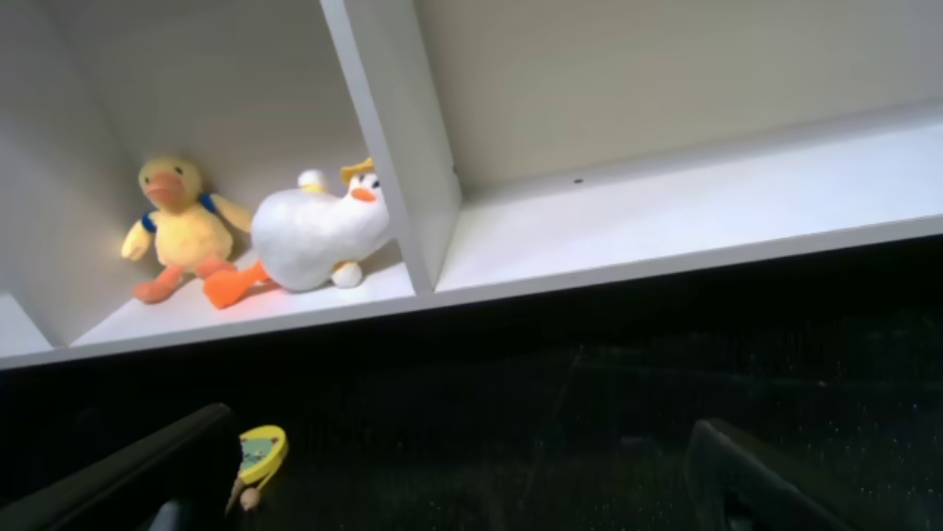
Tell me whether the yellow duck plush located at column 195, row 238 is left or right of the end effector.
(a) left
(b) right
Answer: (a)
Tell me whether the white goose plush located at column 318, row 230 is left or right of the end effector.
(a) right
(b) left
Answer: (b)
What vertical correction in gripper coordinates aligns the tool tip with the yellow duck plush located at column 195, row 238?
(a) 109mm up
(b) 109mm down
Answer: (b)
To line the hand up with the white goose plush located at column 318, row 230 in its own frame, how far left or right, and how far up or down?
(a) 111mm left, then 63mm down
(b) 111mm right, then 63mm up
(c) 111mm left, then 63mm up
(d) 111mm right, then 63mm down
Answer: (a)
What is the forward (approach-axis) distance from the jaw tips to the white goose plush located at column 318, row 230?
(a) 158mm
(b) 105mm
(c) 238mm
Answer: (c)
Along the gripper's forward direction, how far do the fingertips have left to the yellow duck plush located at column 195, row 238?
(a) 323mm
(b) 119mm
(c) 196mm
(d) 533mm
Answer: (a)
